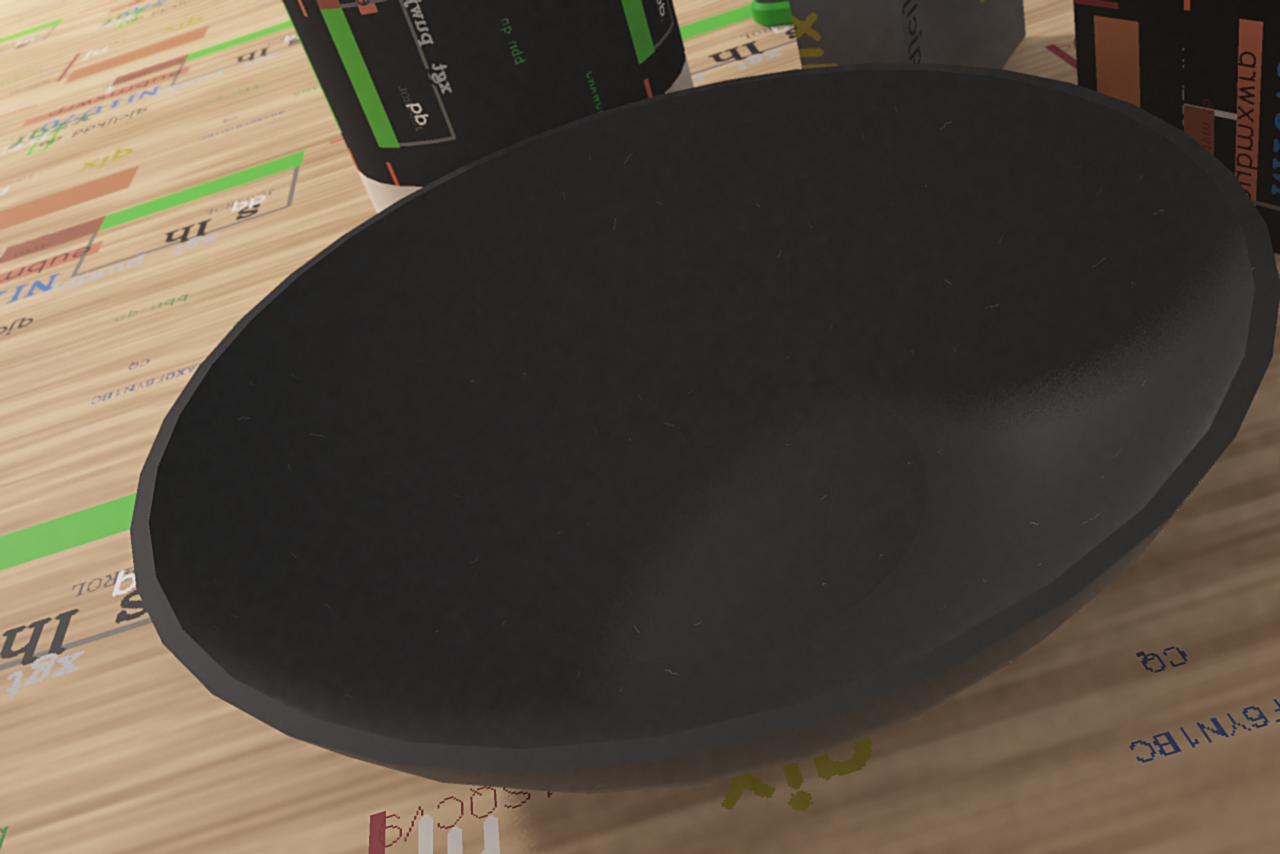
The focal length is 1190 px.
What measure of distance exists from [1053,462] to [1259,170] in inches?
3.34

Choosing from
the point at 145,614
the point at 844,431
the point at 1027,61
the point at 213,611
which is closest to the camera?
the point at 213,611

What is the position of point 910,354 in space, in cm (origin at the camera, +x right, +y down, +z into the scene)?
(5.2, -1.4, 23.1)

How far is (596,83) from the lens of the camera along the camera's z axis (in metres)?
0.26

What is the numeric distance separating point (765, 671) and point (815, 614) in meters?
0.01

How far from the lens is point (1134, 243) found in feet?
0.64

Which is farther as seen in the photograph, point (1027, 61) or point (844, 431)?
point (1027, 61)

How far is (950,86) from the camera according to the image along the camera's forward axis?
0.23 meters

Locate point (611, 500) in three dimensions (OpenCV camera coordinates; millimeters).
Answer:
(-5, 14, 224)

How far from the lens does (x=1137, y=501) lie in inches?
6.08

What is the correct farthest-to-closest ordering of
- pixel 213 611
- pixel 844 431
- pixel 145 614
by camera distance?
pixel 145 614, pixel 844 431, pixel 213 611

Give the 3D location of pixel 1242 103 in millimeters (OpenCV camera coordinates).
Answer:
(113, -60, 223)

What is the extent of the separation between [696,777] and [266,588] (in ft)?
0.30

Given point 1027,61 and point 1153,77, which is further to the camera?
point 1027,61

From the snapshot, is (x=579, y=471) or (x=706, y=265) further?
(x=706, y=265)

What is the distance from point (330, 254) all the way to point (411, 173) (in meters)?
0.04

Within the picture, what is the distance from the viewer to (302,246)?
1.210 feet

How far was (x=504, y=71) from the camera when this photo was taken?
0.25 metres

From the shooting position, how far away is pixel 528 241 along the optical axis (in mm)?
260

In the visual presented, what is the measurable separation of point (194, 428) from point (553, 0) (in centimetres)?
11.6

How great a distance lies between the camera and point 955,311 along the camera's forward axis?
8.95 inches

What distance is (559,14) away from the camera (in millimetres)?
252
